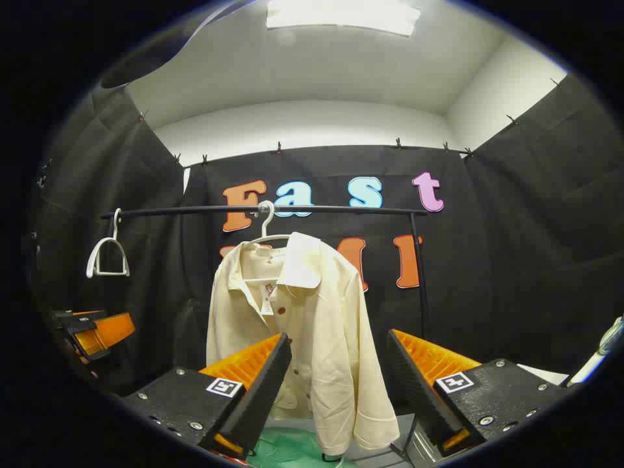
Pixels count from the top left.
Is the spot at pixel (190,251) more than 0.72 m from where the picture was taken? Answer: yes
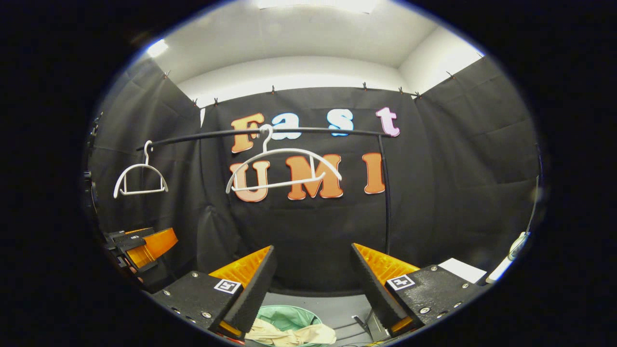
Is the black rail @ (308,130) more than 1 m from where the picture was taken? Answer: no
